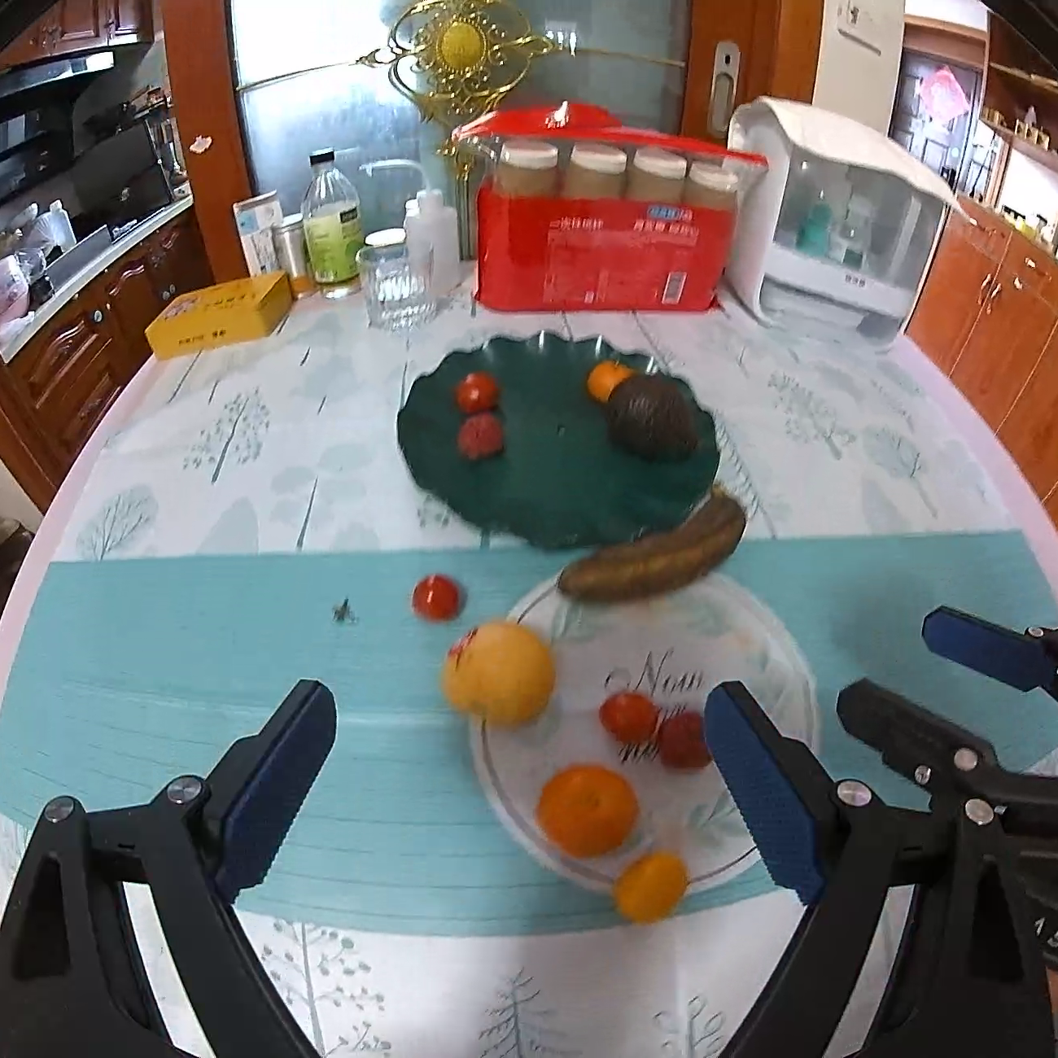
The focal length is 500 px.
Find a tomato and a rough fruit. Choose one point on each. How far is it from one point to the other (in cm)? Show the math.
Tomato: pixel (628, 714), depth ≈ 23.4 cm
Rough fruit: pixel (497, 674), depth ≈ 22.2 cm
Difference across the image ≈ 6.9 cm
Depth difference = 23.4 - 22.2 = 1.2 cm
Distance = sqrt(difference across the image^2 + depth difference^2) = sqrt(6.9^2 + 1.2^2) = 7.0 cm
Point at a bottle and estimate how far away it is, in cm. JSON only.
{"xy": [334, 237], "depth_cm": 48.5}
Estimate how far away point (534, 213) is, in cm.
39.9
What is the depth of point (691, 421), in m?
0.34
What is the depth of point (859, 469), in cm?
37.6
